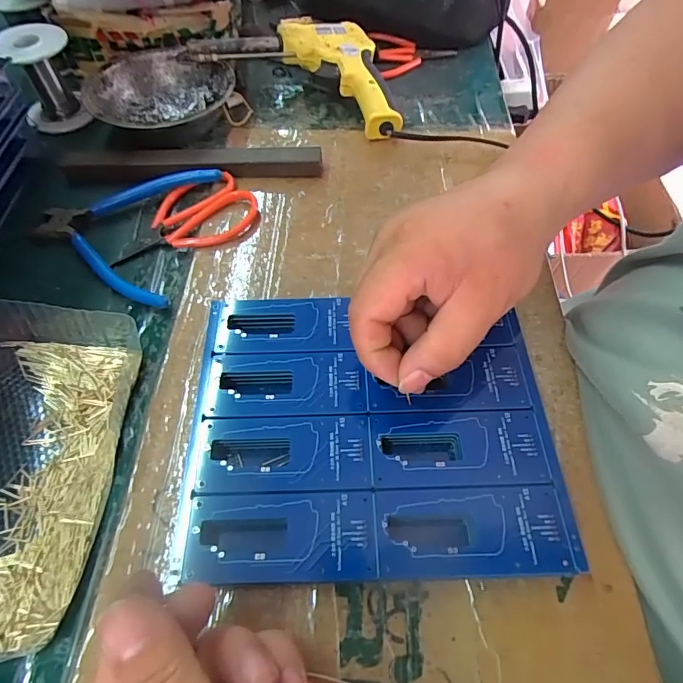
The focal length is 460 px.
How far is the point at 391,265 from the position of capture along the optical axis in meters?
0.209

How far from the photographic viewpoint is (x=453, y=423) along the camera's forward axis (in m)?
0.252

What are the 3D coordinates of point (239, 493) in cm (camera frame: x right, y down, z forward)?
(-5.1, 7.7, 23.4)

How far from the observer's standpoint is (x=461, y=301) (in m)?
0.215

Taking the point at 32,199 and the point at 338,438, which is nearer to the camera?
the point at 338,438

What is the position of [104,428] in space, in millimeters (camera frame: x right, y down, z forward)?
(-137, 50, 269)

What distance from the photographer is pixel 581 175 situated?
238mm

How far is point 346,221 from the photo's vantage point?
0.362m

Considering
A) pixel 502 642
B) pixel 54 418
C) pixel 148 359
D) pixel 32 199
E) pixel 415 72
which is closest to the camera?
pixel 502 642

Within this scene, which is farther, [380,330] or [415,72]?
[415,72]

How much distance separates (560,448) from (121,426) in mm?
255

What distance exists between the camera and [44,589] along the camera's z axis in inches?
8.70

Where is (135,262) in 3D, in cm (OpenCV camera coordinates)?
(-15.4, -5.9, 34.5)

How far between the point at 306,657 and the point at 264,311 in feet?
0.609

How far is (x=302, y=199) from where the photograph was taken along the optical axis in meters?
0.374

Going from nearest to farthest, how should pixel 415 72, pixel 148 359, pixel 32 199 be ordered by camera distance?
1. pixel 148 359
2. pixel 32 199
3. pixel 415 72

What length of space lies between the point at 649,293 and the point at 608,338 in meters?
0.032

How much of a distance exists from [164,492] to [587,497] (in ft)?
0.748

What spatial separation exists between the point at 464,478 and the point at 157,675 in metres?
0.155

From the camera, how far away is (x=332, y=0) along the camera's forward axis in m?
0.474

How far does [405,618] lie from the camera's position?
0.219 m

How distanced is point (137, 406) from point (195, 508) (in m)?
0.088
